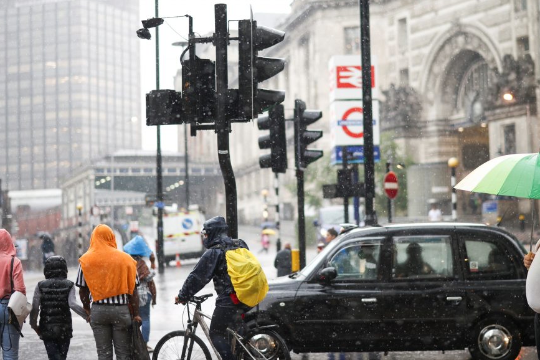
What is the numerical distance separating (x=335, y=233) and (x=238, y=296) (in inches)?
312

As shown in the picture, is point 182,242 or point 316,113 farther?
point 182,242

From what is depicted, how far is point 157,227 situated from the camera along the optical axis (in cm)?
3813

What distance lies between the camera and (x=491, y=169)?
23.4 ft

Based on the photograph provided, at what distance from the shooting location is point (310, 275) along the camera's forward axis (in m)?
11.2

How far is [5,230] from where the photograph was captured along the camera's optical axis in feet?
29.5

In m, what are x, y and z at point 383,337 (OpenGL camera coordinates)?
(1.39, -1.92, -11.00)

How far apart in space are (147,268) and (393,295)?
12.2 ft

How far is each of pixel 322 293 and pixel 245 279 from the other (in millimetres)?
2687

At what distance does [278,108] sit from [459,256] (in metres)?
4.52

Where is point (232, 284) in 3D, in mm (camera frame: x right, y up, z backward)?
(-368, -1009, -8674)

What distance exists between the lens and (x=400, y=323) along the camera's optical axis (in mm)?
10988

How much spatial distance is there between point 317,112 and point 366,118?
1.11m

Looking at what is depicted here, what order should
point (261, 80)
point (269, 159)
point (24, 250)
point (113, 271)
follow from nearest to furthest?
1. point (113, 271)
2. point (261, 80)
3. point (269, 159)
4. point (24, 250)

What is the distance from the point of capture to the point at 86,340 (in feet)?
50.3

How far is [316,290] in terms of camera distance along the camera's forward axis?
1110 centimetres

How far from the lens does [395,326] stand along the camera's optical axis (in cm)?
1099

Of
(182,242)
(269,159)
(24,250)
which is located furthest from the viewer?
(24,250)

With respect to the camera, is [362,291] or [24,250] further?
[24,250]

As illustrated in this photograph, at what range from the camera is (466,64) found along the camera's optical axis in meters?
78.1

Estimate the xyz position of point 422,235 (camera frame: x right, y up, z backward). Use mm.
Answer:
(1917, -693, -11332)

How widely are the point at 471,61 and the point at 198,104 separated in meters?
70.8

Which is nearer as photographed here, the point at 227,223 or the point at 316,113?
the point at 227,223
